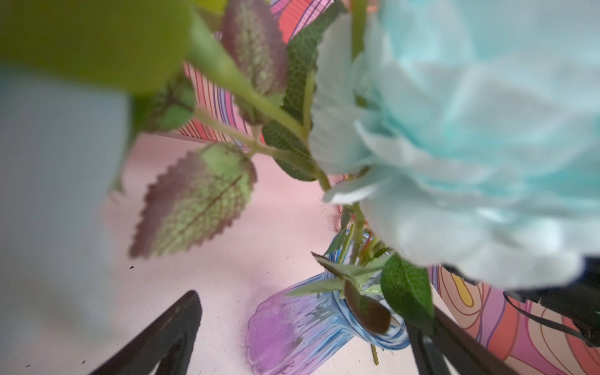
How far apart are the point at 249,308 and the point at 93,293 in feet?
0.639

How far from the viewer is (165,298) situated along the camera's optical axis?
0.285 m

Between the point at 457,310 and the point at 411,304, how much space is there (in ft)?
2.552

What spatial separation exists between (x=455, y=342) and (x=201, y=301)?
328 mm

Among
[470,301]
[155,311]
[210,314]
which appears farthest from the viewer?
[470,301]

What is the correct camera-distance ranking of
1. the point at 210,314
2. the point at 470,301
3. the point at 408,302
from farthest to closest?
the point at 470,301
the point at 210,314
the point at 408,302

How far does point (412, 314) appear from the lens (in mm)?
82

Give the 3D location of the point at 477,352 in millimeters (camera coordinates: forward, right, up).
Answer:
(60, 51, -46)

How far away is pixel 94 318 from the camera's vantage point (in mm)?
239

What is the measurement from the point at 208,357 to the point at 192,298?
25.4cm

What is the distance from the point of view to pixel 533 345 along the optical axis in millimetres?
516

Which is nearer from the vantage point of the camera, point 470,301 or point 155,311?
point 155,311

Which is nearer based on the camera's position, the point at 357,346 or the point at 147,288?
the point at 147,288

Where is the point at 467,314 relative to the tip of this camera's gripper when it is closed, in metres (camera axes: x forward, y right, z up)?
(0.529, 0.495, -0.313)

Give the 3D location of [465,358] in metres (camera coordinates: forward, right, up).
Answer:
(0.060, 0.047, -0.047)

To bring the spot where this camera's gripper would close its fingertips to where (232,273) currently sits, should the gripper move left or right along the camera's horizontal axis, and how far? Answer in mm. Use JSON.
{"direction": "left", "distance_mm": 115}

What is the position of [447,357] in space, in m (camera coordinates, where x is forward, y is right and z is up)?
(0.069, 0.048, -0.054)

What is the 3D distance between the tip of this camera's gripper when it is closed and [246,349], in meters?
0.274

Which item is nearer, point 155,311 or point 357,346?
point 155,311

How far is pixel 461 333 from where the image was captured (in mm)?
67

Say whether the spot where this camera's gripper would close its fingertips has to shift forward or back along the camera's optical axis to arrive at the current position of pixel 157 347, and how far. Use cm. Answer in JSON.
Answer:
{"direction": "back", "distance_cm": 2.6}

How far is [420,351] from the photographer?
0.270ft

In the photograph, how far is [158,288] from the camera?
0.287 meters

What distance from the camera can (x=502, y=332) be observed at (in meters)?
0.560

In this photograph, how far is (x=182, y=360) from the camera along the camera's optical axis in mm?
81

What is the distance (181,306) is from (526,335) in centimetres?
81.5

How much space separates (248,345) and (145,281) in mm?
164
